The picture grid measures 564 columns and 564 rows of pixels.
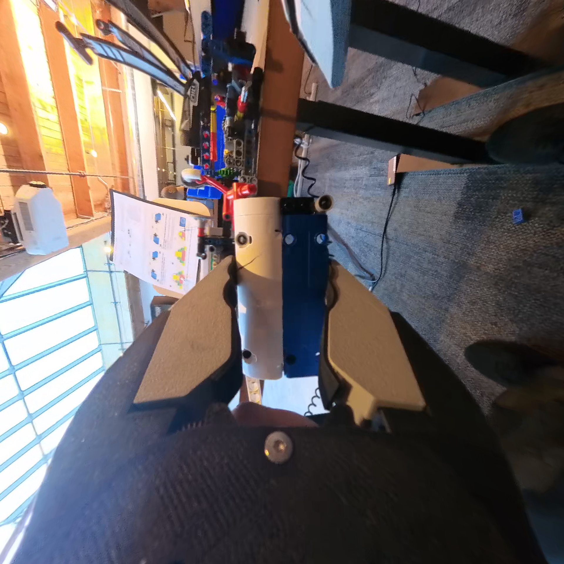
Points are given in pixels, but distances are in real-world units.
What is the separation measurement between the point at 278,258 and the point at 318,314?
37 millimetres

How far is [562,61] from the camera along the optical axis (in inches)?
19.75

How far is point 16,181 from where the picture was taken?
3404 millimetres

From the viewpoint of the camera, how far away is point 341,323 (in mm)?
86

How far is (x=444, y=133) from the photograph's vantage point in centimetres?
59.9

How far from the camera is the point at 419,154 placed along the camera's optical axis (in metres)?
0.649

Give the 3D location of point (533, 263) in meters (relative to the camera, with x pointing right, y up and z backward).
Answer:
(0.590, 0.044, -0.555)

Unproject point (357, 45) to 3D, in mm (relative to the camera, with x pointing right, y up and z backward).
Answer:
(169, 527, -526)

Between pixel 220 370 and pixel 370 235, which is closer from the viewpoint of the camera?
pixel 220 370

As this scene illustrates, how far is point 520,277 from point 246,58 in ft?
2.444

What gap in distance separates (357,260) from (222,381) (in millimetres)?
1237

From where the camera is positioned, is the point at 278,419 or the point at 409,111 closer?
the point at 278,419

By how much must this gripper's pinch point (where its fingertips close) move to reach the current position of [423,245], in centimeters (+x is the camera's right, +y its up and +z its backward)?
(50.7, 11.6, -69.5)

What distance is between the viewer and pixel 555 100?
20.38 inches

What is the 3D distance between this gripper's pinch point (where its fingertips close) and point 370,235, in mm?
1085

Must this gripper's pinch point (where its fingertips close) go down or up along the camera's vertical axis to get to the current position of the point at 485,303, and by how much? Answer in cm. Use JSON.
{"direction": "down", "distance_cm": 7.5}

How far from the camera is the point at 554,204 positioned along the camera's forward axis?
0.521 meters

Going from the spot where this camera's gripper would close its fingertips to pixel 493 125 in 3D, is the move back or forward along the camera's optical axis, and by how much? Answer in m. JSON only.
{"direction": "forward", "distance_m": 0.480}

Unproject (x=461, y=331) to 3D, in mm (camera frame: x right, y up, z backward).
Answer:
(540, -148, -713)

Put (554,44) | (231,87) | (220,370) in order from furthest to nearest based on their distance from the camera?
(554,44) > (231,87) > (220,370)

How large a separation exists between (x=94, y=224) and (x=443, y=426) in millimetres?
5954

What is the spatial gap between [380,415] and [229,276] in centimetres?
8.0

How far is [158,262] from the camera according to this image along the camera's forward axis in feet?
2.785

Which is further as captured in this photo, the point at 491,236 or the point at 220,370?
the point at 491,236

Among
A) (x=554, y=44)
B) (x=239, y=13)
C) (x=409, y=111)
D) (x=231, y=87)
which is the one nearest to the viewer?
(x=231, y=87)

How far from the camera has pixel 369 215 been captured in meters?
1.144

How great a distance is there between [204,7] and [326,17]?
1.546 ft
